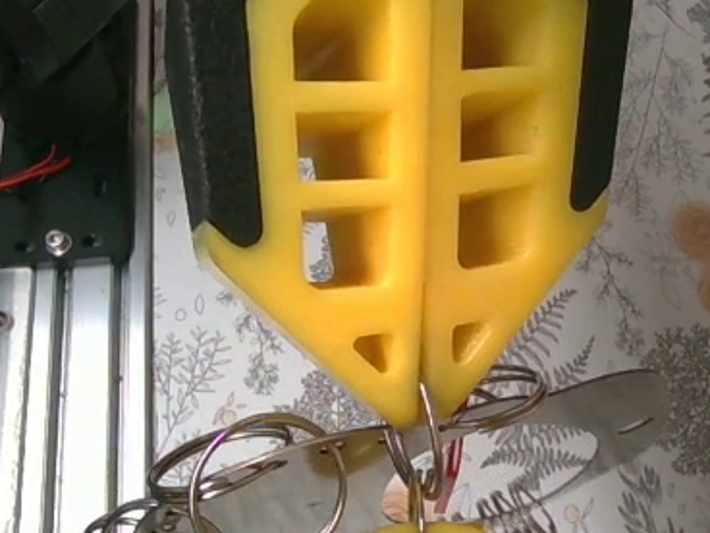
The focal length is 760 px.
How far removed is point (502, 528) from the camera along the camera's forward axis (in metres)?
0.368

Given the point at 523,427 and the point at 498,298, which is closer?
the point at 498,298

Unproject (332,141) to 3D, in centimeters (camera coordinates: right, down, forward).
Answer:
(-0.3, -1.5, 9.2)

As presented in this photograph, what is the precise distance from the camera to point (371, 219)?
0.091 m

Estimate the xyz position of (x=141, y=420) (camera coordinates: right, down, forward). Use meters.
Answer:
(-0.107, 0.077, 0.388)

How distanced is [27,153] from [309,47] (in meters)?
0.394

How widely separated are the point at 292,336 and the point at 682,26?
1.666 ft

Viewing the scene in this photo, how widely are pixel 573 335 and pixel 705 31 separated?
252 millimetres

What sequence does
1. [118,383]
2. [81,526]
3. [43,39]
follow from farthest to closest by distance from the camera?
[118,383] > [81,526] > [43,39]

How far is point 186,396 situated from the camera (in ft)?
1.292

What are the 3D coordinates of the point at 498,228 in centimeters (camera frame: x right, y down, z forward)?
(1.9, -0.5, 9.8)

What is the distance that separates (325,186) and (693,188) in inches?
16.81

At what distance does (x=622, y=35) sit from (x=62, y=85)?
0.357 m

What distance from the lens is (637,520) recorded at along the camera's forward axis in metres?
0.370

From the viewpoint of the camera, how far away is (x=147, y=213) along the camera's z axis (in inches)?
17.24

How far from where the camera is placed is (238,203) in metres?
0.082

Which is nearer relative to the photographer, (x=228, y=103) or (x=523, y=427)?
(x=228, y=103)

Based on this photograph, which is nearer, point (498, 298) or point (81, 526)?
point (498, 298)

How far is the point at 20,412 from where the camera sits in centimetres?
38.9

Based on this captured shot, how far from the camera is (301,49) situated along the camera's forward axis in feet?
0.283

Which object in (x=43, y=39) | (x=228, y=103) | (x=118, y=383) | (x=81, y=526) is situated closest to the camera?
(x=228, y=103)

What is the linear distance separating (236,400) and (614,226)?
0.784ft

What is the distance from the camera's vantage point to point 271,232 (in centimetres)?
8.4
